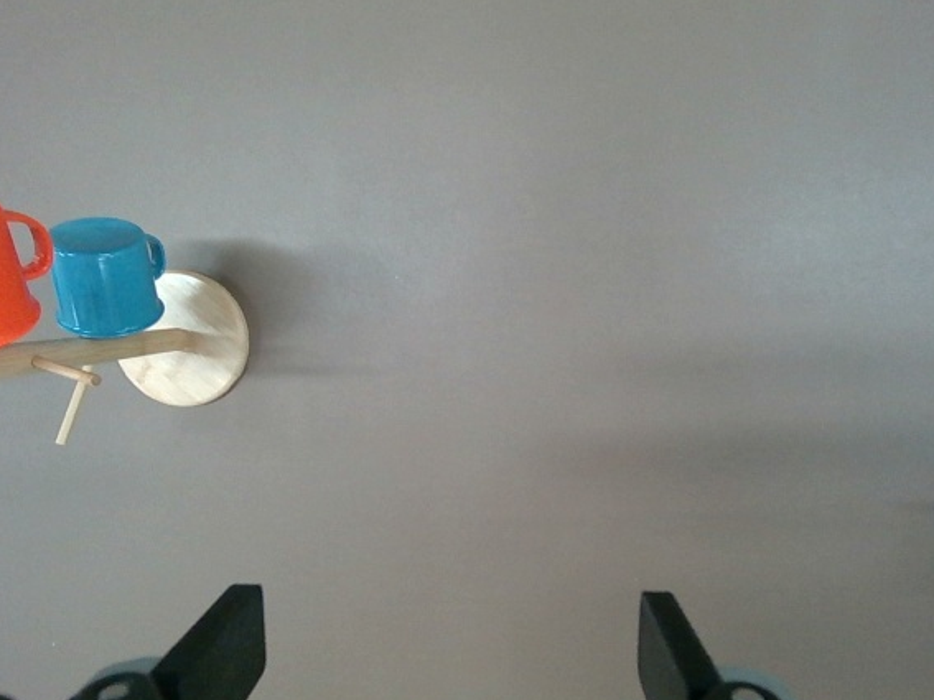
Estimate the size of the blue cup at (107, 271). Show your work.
Actual span: about 9.0 cm
Endpoints: (107, 218), (107, 336)
Span in the image = 336 - 218 = 118 px
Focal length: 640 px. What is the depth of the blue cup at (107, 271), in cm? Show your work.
Distance from the camera = focal length * actual span / span in the image = 640 * 9.0 / 118 = 48.8 cm
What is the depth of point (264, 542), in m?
0.640
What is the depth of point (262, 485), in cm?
63.2
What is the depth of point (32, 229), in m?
0.388
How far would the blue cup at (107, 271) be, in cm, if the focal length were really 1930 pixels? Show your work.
Distance from the camera = focal length * actual span / span in the image = 1930 * 9.0 / 118 = 147.2 cm
